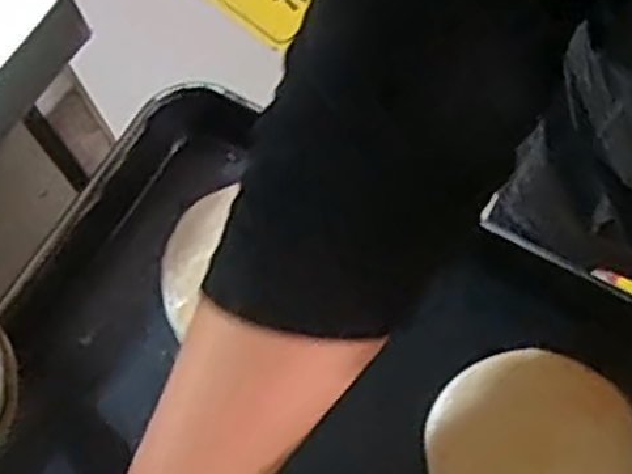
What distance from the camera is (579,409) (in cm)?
49.6

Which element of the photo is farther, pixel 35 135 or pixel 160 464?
pixel 35 135

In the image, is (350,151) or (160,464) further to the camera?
(160,464)

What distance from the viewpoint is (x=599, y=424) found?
0.491 metres

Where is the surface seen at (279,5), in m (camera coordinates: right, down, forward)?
(-0.062, -0.397, 1.528)

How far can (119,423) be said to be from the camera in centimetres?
52.1

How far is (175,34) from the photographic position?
5.198 ft

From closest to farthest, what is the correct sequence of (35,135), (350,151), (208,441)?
1. (350,151)
2. (208,441)
3. (35,135)

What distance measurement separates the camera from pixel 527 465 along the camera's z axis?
0.491 metres

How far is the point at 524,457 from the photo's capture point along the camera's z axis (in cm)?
49.2

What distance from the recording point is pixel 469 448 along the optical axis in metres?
0.495

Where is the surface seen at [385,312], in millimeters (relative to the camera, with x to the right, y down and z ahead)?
(29, 32, 370)

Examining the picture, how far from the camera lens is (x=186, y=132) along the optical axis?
0.582 m

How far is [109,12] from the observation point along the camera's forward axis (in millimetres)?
1558

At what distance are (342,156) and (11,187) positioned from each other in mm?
317

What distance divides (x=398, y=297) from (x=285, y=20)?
1.211 m

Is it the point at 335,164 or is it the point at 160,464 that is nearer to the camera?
the point at 335,164

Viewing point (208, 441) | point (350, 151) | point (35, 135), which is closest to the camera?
point (350, 151)

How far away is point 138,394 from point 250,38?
1153mm

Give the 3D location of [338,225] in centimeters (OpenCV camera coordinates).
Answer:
(0.9, -0.4, 34.9)

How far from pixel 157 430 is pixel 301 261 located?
10.3 cm

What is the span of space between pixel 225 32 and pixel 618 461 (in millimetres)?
1252

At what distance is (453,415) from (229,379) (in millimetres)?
170
